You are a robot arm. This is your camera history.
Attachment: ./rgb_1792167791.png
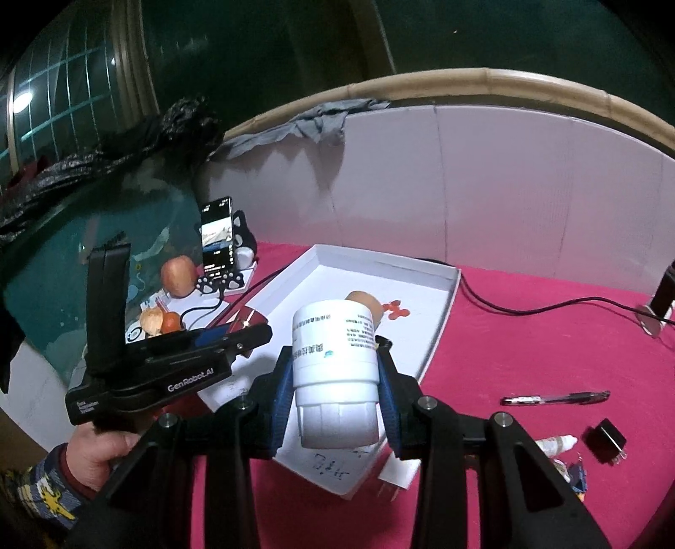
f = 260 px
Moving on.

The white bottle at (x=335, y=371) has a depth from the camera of 3.5 inches.
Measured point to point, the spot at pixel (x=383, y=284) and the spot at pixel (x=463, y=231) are 6.0 inches apart.
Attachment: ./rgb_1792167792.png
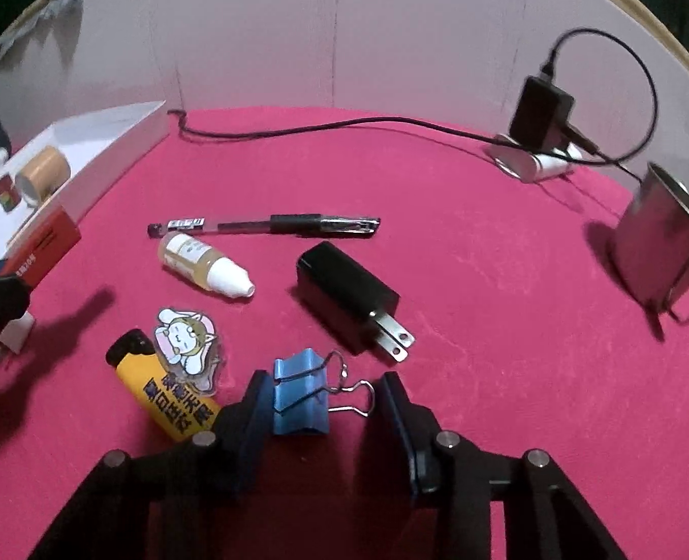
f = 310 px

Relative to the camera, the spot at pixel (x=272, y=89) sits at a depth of 12.1 inches.
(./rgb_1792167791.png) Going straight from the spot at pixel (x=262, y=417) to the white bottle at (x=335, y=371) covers 1.2 inches.
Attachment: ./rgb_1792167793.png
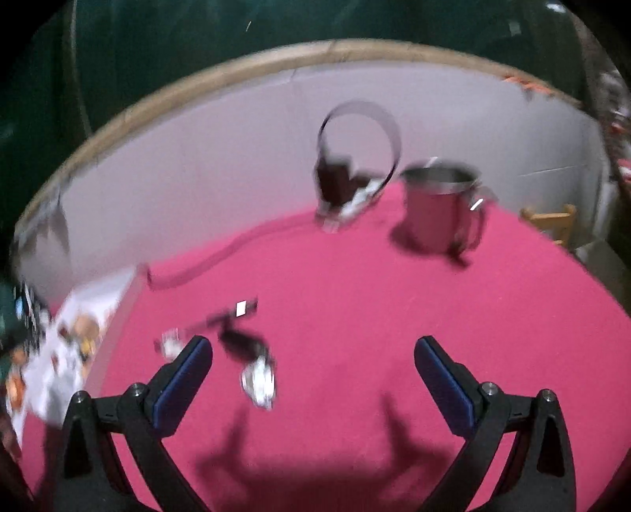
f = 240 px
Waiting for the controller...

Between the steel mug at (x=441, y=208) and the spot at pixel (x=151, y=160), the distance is 17.3 inches.
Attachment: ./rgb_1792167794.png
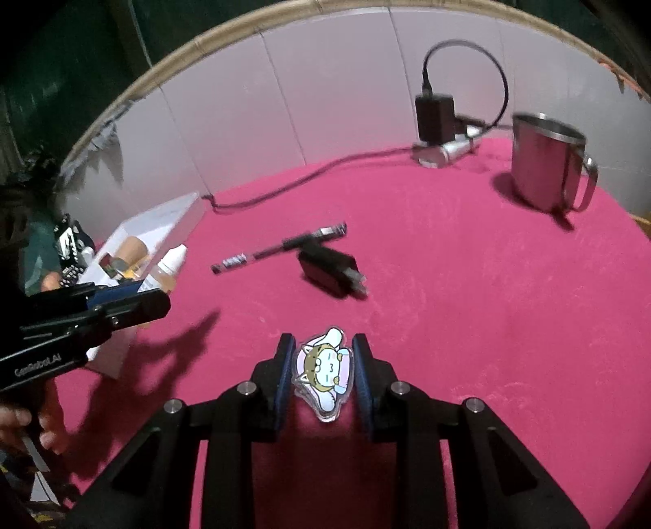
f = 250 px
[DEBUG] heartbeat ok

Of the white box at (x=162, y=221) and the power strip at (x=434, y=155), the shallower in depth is the power strip.
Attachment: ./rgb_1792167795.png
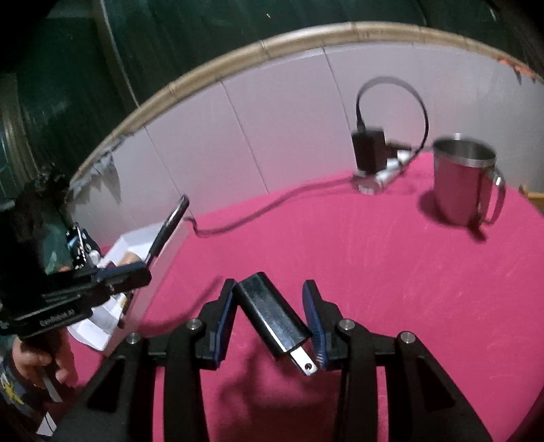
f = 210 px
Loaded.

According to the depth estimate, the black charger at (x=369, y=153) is 10.7 inches from the camera.
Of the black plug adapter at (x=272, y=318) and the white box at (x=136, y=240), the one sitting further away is the white box.
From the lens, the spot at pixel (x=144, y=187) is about 17.5 inches away.
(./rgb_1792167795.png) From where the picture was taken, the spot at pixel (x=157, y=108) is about 14.3 inches away.
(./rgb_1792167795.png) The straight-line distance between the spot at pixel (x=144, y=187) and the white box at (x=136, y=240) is 5.5 inches.
